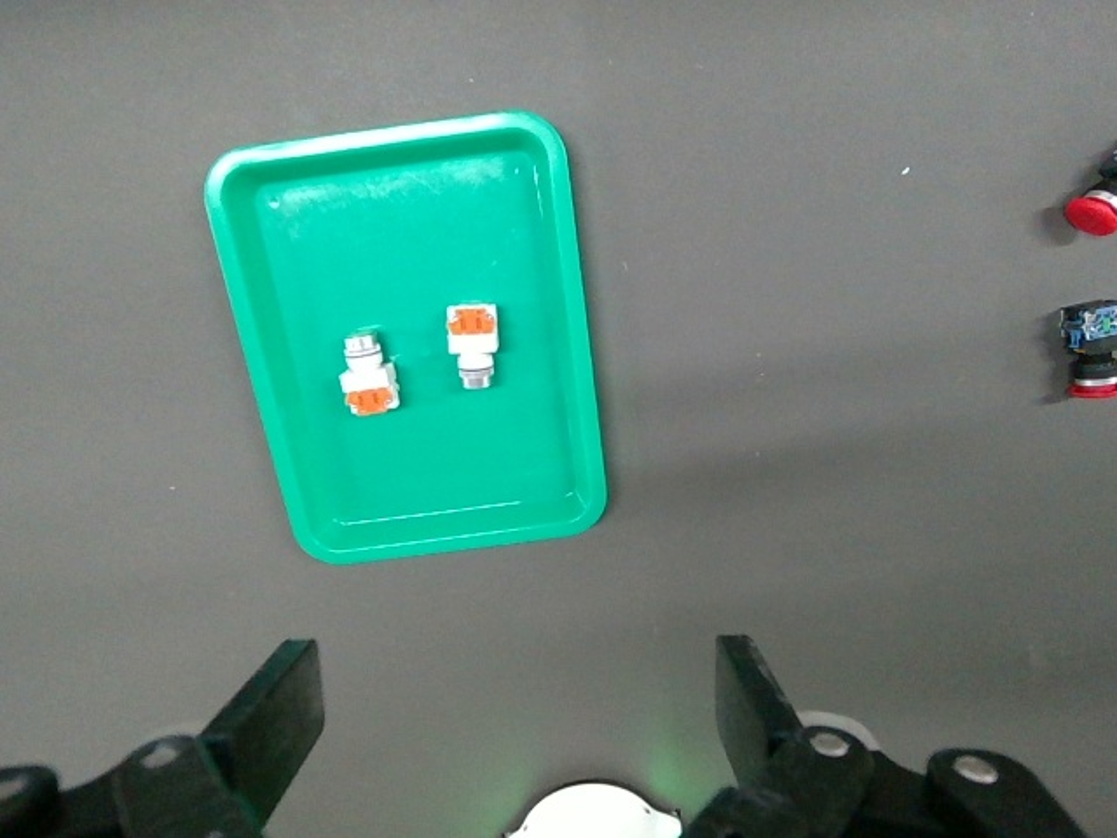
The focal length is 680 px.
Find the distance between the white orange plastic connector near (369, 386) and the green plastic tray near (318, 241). 11.9 cm.
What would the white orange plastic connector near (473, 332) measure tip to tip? 6.4 cm.
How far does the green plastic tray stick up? 2.9 cm.
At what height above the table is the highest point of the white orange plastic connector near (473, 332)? 3.0 cm.
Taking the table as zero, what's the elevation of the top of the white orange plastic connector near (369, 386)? 2.9 cm.
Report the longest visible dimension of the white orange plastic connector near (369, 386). 6.7 cm.
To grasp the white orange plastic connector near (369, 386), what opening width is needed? 4.3 cm.
